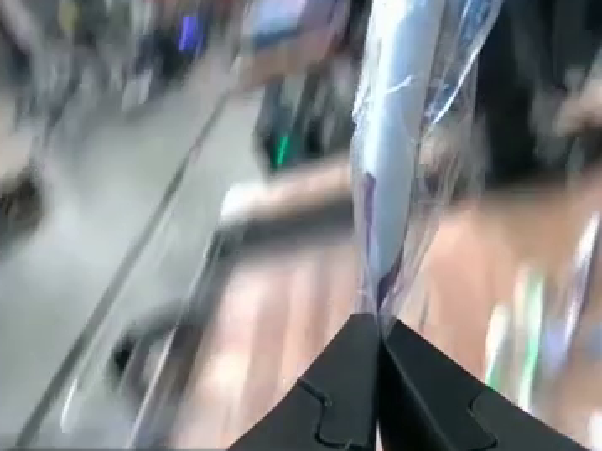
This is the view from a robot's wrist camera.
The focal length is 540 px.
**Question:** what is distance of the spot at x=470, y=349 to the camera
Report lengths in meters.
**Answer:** Looks like 0.426 meters.

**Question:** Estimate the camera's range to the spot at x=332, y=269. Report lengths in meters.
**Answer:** It's roughly 0.596 meters from the lens.

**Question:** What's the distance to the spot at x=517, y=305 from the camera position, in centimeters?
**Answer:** Maybe 43.9 centimeters.

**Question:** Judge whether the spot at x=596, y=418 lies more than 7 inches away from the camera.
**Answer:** yep

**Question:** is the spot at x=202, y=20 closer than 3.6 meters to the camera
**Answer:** nope

